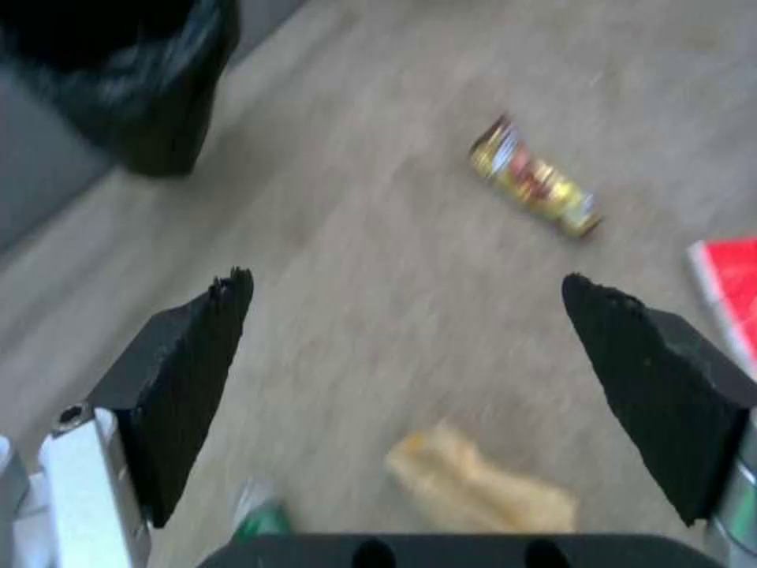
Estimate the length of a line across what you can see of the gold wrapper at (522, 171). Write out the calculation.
Physical size ≈ 19.5 cm
Edges: (482, 135), (588, 231)
Size in pixels = √((588 - 482)² + (231 - 135)²) = 143 px
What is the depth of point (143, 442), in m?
0.072
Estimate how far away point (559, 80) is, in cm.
68.3
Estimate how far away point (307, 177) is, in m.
0.659
